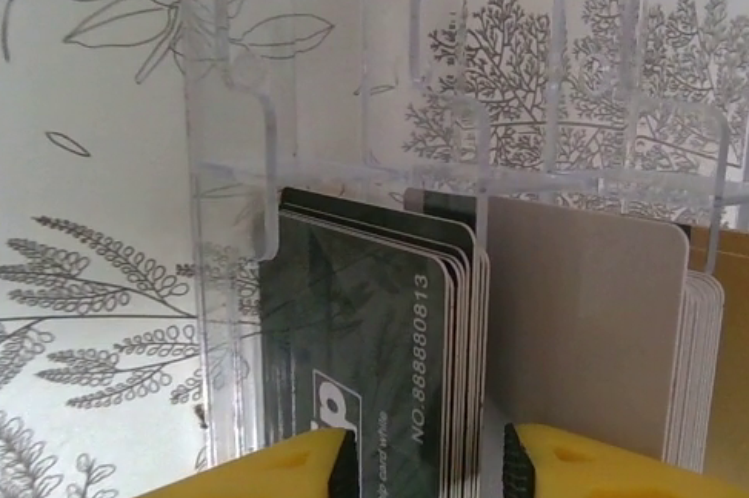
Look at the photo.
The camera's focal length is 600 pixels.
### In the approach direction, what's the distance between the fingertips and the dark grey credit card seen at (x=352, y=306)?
0.016 metres.

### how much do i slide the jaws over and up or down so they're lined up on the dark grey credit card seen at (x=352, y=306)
Left 0.013 metres, then up 0.017 metres.

